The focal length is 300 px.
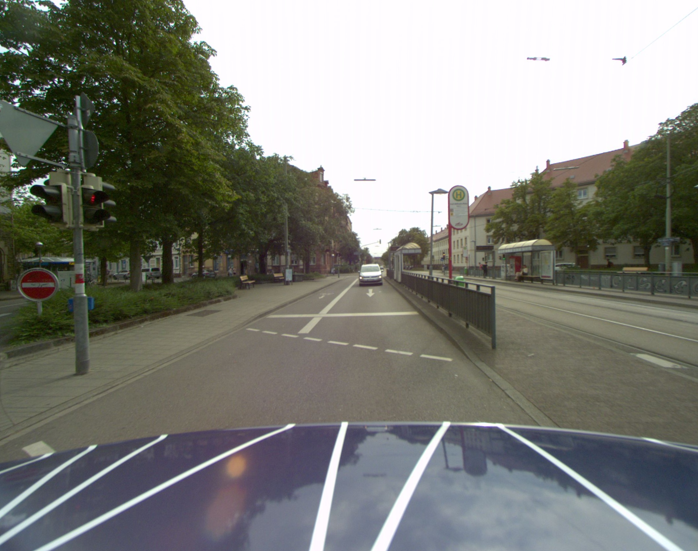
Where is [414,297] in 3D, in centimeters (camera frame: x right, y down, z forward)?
(273, 91, 1278)

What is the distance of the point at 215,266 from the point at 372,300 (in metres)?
42.6

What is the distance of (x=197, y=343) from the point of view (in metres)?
6.87

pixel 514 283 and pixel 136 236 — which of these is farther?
pixel 514 283

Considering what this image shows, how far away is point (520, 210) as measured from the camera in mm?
44956

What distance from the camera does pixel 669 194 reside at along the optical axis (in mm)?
20935

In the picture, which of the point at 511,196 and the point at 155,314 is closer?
the point at 155,314

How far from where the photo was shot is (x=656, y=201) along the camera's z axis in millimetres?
24599

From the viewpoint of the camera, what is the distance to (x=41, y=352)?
5.56 m

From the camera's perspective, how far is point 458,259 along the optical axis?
206 ft

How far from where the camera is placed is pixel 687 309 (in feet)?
30.3

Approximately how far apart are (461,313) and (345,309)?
5.05 meters

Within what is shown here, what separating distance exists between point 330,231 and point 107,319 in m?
25.4

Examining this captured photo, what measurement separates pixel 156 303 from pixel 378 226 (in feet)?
165

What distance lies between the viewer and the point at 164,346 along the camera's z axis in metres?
6.52

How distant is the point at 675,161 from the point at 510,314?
28.5 m

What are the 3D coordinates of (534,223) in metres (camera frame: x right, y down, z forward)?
(25.86, -7.20, 42.28)

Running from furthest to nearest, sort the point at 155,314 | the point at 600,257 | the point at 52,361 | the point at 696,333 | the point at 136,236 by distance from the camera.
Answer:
the point at 600,257, the point at 136,236, the point at 155,314, the point at 696,333, the point at 52,361

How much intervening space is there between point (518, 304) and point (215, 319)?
34.6 ft

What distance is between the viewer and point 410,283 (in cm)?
1547

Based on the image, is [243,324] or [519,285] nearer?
[243,324]

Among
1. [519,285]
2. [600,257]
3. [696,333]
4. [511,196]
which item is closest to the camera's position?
[696,333]

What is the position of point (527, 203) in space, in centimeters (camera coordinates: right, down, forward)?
(2512, -1014, 4280)
